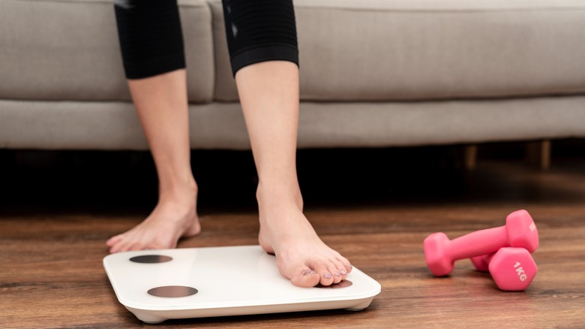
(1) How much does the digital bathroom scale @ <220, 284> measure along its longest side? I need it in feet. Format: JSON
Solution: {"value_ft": 1.0}
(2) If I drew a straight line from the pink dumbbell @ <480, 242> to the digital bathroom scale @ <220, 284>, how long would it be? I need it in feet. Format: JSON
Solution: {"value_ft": 1.1}
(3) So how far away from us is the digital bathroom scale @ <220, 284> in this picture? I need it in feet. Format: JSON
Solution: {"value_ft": 4.0}
